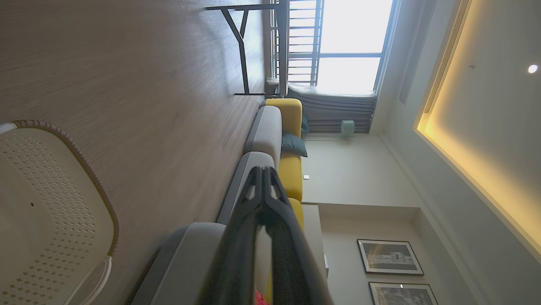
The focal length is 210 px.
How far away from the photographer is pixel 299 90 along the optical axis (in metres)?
3.535

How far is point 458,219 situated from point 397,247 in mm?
658

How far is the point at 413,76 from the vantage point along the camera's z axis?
2.927m

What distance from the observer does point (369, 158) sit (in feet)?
10.379

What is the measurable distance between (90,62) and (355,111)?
365.6cm

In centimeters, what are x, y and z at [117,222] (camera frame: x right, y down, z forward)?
(-30.6, 15.5, 40.8)

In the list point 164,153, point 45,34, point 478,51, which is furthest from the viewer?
point 478,51

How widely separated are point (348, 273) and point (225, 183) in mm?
1538

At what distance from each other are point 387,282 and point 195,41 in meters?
2.517

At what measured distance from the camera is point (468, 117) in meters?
2.132

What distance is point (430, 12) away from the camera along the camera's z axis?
102.25 inches

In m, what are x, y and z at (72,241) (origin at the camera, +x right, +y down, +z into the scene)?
(-0.395, 0.193, 0.397)

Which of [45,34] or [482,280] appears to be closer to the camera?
[45,34]

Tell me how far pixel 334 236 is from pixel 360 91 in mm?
2428

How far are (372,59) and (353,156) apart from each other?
1.626 meters

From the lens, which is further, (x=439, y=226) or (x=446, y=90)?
(x=446, y=90)

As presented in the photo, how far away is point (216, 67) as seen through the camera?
4.436ft

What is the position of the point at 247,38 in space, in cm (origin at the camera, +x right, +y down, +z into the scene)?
(-22.0, -107.2, 207.5)

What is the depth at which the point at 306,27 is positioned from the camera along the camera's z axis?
3240mm

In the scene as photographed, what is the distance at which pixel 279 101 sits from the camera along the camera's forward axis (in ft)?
9.591

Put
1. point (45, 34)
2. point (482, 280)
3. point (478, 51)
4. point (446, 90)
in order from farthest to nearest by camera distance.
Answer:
1. point (446, 90)
2. point (478, 51)
3. point (482, 280)
4. point (45, 34)

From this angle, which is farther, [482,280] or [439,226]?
[439,226]

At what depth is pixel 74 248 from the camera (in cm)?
39.0
